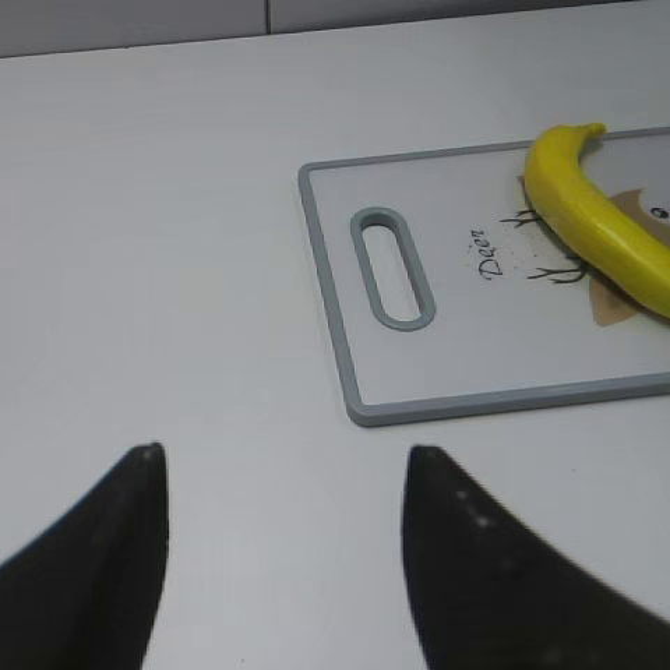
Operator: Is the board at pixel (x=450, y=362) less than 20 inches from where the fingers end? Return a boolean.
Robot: True
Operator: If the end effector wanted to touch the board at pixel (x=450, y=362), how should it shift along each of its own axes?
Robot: 3.9 inches right, 3.7 inches down and 10.3 inches forward
